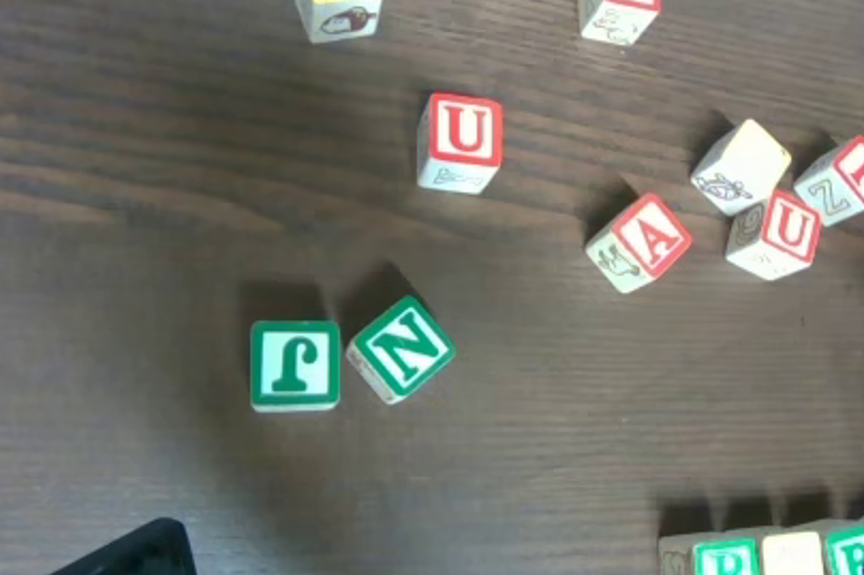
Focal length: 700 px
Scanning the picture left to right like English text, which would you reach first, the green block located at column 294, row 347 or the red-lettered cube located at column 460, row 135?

The green block

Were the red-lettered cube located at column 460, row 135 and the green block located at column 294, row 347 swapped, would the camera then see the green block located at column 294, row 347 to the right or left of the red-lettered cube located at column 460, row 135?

Right

